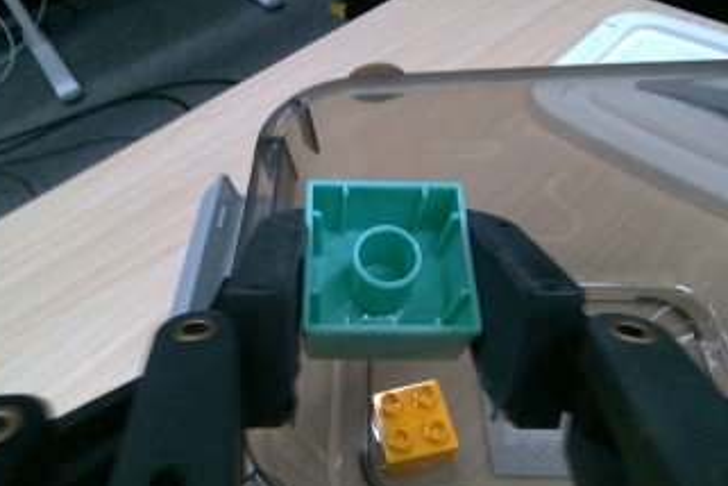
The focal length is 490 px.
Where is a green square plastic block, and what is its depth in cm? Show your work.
Pixel: (391, 307)
Opposite edges: (391, 182), (391, 357)
Size in pixels = 357 - 182 = 175 px
Physical size: about 3.6 cm
Depth = focal length * physical size / size in pixels = 490 * 3.6 / 175 = 10.1 cm
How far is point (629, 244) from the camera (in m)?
0.282
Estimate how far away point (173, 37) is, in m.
1.668
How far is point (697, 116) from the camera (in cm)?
19.5
